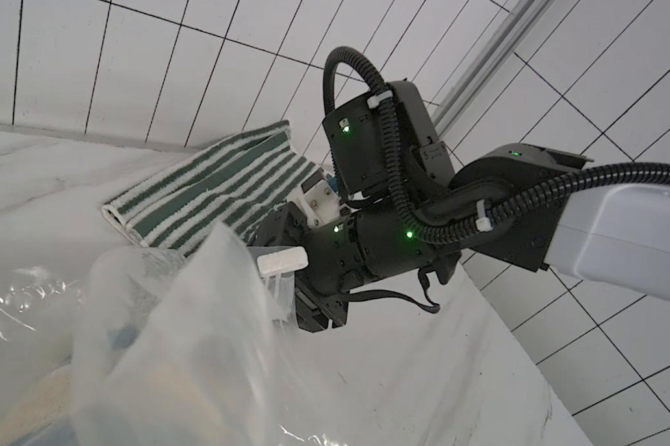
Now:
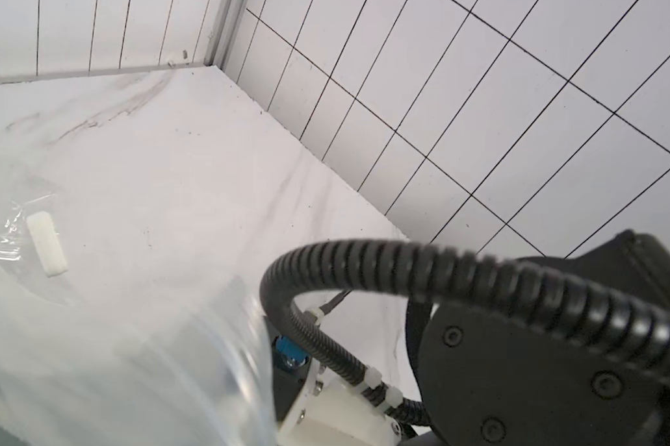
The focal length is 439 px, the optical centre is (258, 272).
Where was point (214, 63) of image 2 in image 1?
hidden
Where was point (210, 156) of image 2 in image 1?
hidden
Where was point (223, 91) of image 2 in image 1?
hidden
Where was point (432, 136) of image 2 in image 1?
[611, 310]
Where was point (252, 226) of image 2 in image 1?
[414, 340]
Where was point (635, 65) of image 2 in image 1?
out of view
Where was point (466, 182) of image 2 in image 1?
[640, 368]
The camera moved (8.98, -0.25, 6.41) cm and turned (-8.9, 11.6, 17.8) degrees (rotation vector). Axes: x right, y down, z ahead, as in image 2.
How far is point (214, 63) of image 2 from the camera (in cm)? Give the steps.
Match in image 1: hidden, so can't triangulate
Depth ~ 76.1 cm
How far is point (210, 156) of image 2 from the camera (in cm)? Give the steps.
Match in image 1: hidden, so can't triangulate
Depth ~ 57.6 cm
